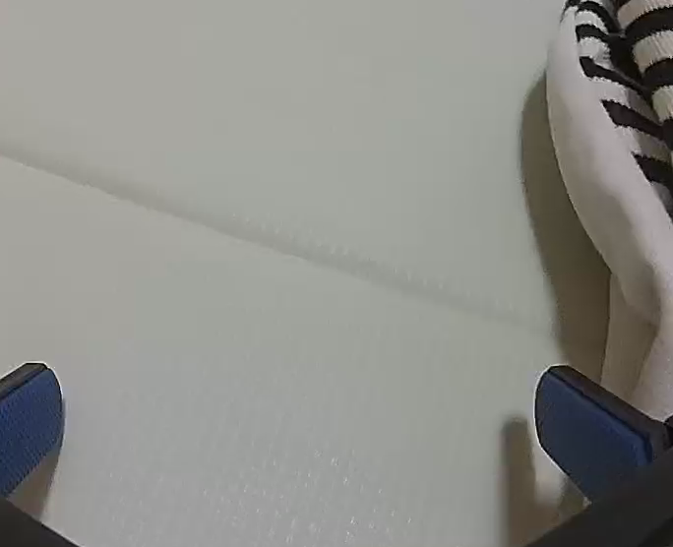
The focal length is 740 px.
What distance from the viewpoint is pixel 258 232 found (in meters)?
0.190

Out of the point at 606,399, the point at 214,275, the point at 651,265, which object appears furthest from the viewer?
the point at 214,275

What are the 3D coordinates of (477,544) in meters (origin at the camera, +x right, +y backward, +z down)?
(0.032, -0.157, 0.061)

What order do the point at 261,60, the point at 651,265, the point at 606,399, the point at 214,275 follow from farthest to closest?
1. the point at 261,60
2. the point at 214,275
3. the point at 651,265
4. the point at 606,399

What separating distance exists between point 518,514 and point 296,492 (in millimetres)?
51

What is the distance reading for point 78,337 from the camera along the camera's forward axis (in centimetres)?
16.8

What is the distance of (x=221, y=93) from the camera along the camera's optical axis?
212 millimetres

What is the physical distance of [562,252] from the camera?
19.9cm

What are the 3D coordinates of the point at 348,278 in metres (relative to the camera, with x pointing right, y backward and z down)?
(0.003, -0.187, 0.001)

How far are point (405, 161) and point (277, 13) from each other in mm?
71

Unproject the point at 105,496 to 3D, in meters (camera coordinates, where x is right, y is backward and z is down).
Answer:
(-0.050, -0.151, 0.049)

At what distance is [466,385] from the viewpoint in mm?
176

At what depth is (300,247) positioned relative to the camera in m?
0.190

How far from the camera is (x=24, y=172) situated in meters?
0.189

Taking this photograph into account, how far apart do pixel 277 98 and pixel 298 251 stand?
52mm

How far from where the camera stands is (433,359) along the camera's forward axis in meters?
0.179

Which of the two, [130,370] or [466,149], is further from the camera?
[466,149]

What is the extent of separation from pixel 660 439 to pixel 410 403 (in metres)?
0.078

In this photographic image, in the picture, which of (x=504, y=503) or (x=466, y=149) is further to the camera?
(x=466, y=149)

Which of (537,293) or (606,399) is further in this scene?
(537,293)

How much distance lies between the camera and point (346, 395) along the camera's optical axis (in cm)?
17.1

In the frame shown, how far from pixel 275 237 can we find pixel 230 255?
1.3 centimetres

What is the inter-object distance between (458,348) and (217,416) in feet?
0.199
